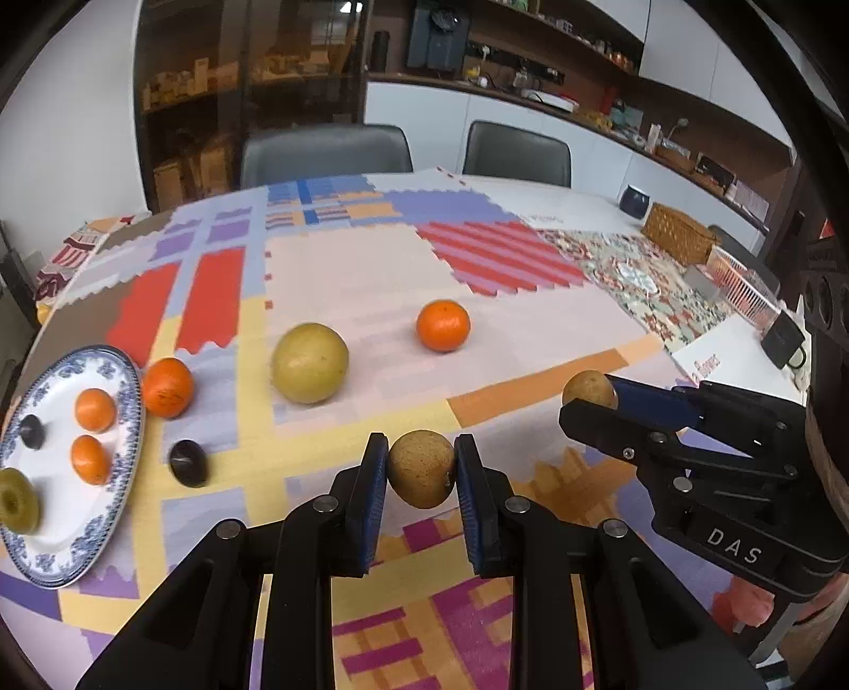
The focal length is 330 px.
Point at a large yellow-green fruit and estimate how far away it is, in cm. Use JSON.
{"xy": [311, 364], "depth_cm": 17.6}
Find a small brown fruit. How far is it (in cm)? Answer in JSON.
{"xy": [422, 467], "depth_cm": 10.5}
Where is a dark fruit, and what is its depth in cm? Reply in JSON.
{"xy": [189, 463], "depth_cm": 13.9}
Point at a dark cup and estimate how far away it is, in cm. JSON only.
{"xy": [634, 200], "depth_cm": 70.8}
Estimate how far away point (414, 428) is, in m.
0.201
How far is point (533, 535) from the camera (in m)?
0.067
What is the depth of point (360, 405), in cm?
20.6
